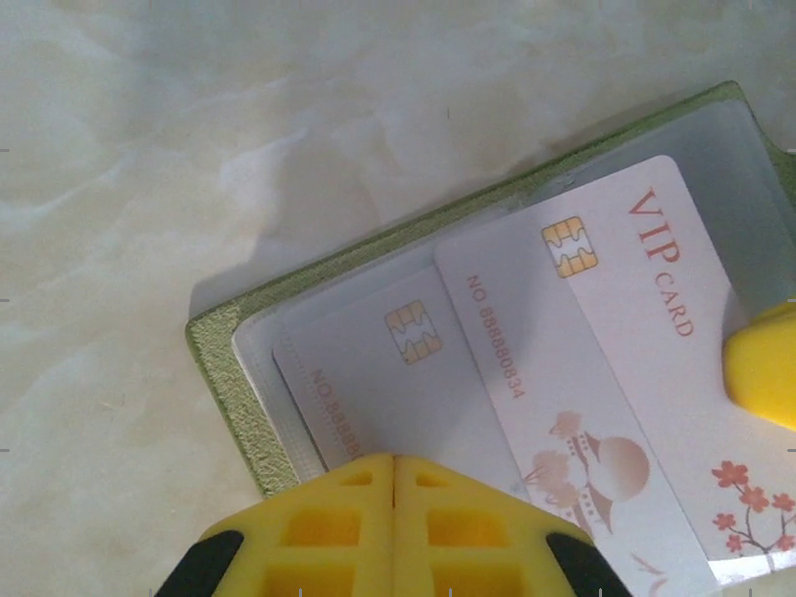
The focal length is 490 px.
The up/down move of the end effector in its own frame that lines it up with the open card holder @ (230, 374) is 0.016 m up.
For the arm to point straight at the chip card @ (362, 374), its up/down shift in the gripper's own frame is 0.016 m up.
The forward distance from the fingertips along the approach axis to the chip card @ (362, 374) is 0.012 m.
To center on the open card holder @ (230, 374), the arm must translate left.
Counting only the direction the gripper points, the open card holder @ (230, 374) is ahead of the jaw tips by 0.012 m.
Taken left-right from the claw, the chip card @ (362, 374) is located 0.006 m left.
